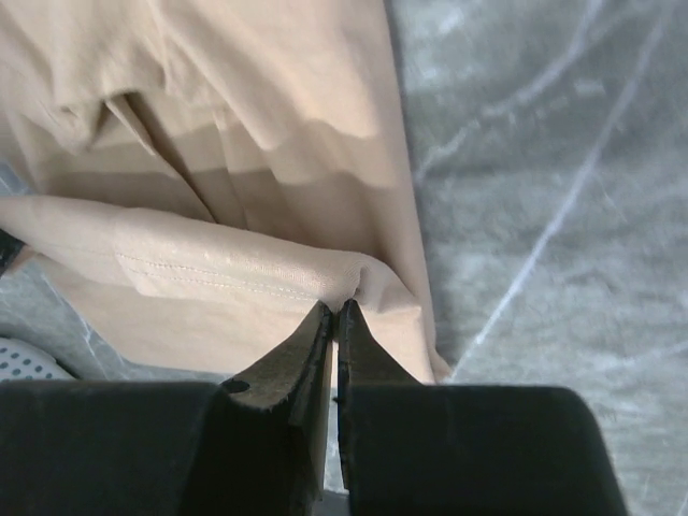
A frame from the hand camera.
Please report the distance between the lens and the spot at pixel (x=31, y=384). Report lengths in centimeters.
Depth: 3.4 centimeters.
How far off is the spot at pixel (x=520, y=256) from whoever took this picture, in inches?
The depth is 7.3 inches.
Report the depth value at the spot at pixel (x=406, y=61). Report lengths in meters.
The camera is 0.147 meters from the spot at pixel (x=406, y=61).
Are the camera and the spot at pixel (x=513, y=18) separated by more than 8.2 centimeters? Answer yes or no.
Yes.
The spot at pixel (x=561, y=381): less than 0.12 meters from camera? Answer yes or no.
No.
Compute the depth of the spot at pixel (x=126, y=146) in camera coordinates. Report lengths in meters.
The depth is 0.196 meters.
